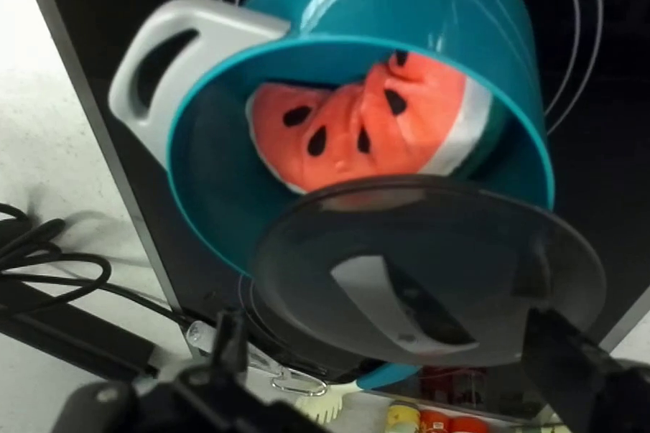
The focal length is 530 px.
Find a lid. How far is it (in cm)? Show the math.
Pixel: (430, 279)
Endpoints: (249, 264), (604, 277)
Size in pixels = sqrt((604 - 249)**2 + (277 - 264)**2) = 355 px
True size ~ 10.1 cm
Distance from the camera = focal length * true size / size in pixels = 530 * 10.1 / 355 = 15.1 cm
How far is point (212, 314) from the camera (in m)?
0.424
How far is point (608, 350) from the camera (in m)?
0.328
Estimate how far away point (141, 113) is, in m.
0.147
